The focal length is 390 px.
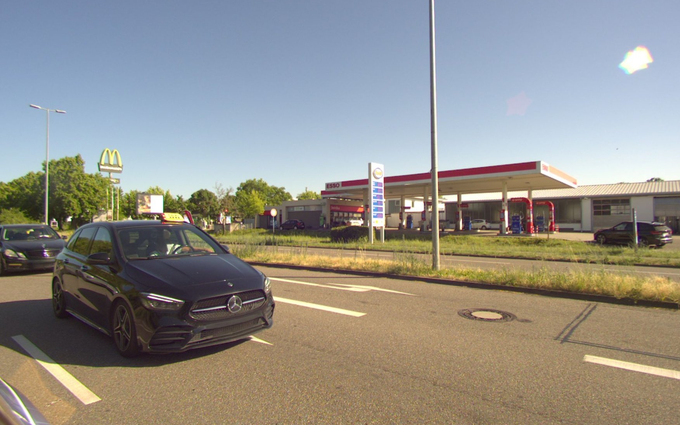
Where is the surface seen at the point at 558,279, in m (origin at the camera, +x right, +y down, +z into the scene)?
(4.33, 1.30, 7.82)

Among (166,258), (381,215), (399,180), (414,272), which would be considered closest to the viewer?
(166,258)

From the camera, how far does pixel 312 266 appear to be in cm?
1173

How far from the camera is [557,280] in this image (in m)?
7.81

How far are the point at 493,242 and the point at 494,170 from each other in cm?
686

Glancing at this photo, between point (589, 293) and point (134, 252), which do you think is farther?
point (589, 293)

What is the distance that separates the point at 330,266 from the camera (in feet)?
37.1

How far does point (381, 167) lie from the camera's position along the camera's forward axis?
32333mm

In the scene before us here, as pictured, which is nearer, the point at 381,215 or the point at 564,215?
the point at 381,215

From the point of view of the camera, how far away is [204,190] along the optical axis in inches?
2834

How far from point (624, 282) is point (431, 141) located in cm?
496

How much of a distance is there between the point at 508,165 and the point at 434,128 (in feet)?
84.2

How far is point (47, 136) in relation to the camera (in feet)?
96.6

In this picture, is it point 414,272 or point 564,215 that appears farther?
point 564,215

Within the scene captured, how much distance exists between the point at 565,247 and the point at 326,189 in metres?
26.2

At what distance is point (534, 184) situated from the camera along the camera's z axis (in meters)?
40.3

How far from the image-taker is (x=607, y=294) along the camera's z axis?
7123 mm

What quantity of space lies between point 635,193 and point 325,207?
37491 millimetres

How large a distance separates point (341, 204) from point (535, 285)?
162 feet

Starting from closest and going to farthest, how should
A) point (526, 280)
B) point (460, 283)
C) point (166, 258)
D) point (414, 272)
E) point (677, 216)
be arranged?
point (166, 258) < point (526, 280) < point (460, 283) < point (414, 272) < point (677, 216)

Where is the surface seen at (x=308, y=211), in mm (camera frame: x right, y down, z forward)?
(-4621, -56, 57270)

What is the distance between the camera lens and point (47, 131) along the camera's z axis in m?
29.5

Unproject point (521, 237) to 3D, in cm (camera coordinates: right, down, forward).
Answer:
(1608, 213, 3477)
